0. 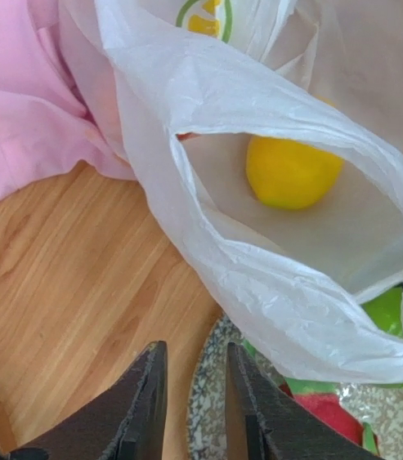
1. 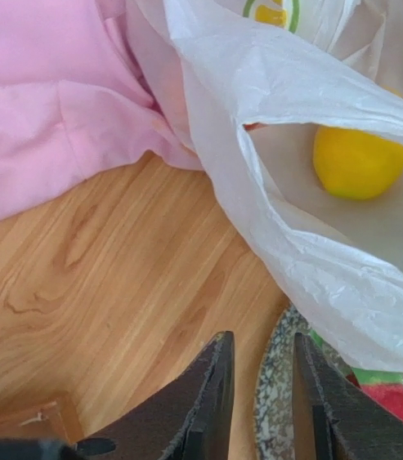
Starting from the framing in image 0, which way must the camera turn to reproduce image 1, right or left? left
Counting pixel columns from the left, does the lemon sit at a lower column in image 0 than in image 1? yes
